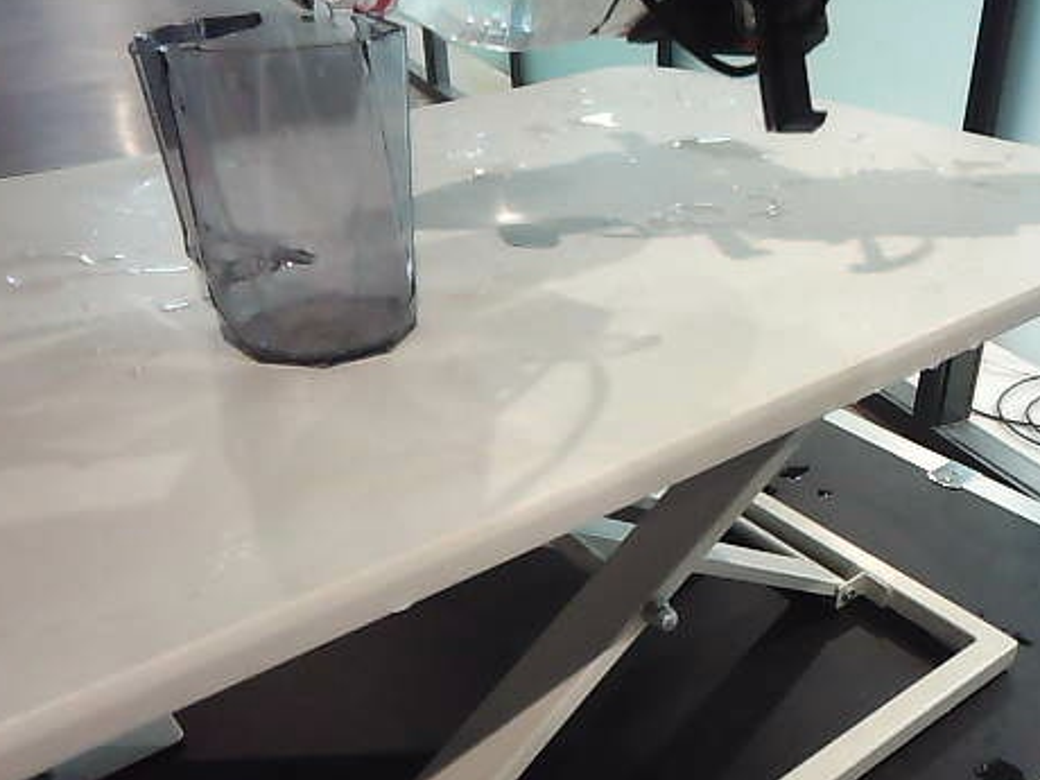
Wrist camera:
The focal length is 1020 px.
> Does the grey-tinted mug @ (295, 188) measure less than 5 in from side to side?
Yes
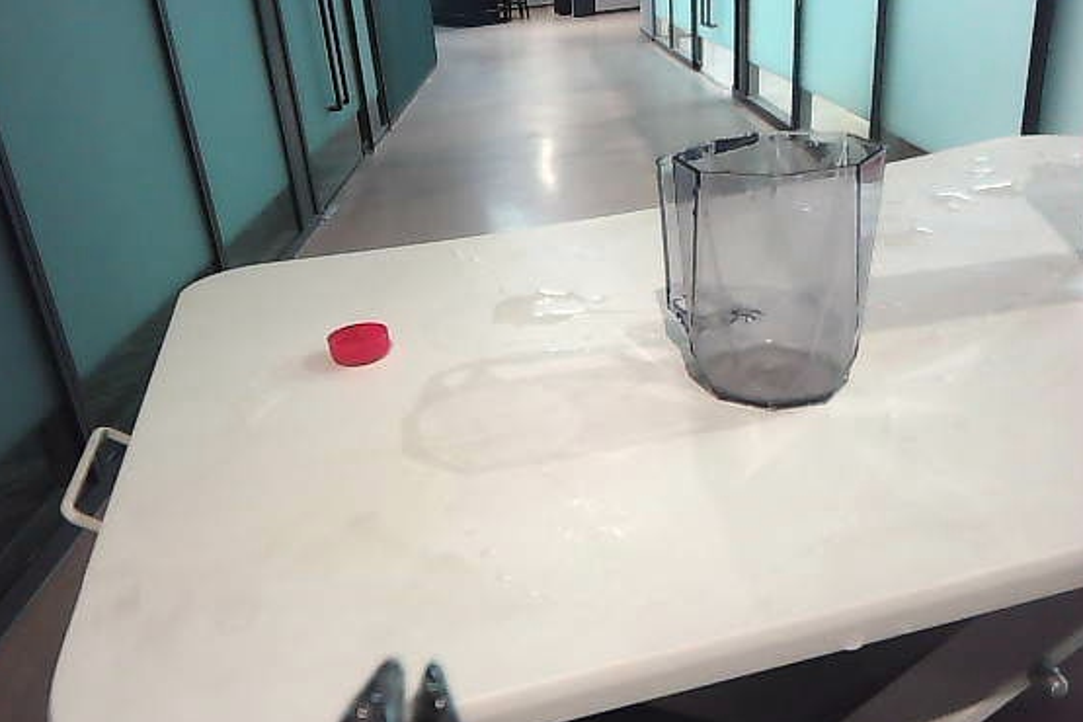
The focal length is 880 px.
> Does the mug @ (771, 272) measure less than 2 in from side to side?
No
